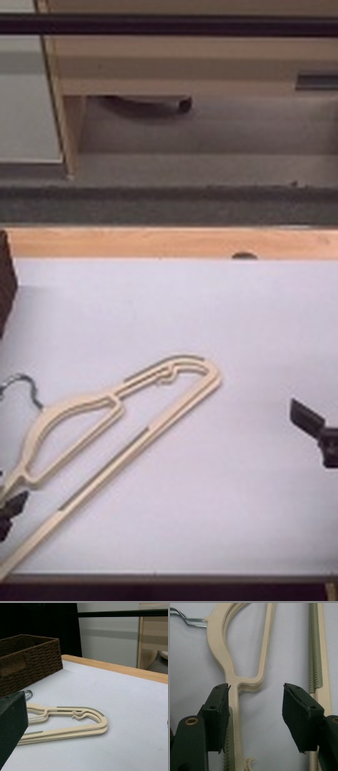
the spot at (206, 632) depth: 18.4 cm
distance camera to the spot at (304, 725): 7.4 cm
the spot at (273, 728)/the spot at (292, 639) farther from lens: The spot at (292, 639)
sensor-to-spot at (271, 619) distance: 19.1 cm
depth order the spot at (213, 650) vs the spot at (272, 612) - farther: The spot at (272, 612)
